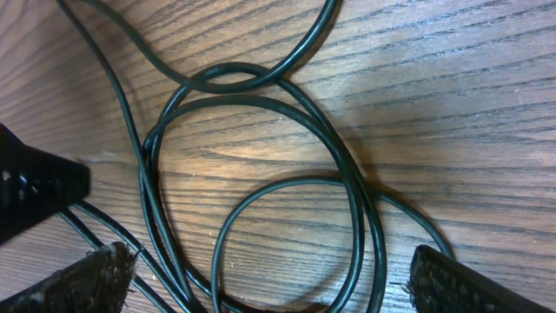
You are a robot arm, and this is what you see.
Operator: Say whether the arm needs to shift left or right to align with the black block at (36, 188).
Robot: left
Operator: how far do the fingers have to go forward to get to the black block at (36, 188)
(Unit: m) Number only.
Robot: 0.024
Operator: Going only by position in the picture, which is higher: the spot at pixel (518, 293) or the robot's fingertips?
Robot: the robot's fingertips
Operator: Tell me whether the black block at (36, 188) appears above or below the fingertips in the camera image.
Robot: above
